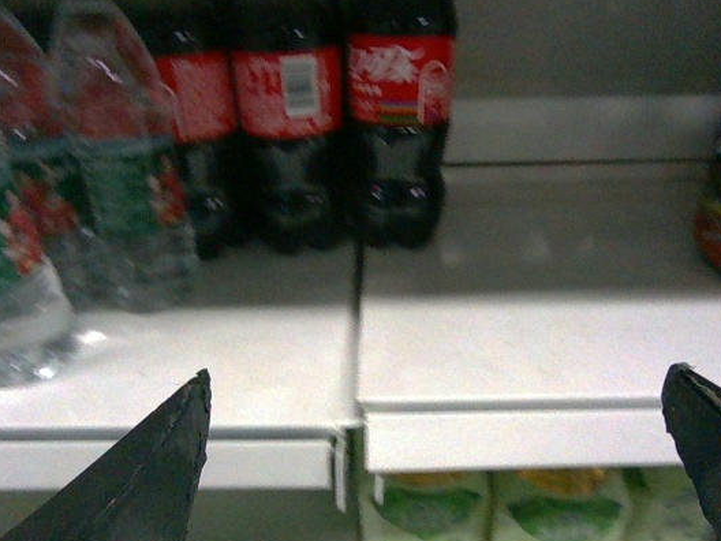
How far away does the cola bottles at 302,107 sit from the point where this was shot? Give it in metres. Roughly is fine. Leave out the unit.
0.39
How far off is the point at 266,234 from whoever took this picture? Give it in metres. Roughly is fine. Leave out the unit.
0.45
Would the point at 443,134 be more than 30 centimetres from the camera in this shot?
yep
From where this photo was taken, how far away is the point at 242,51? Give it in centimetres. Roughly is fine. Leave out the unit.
37
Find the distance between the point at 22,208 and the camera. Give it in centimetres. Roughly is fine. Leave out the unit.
30
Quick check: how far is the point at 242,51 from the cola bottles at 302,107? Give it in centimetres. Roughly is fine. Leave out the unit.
5
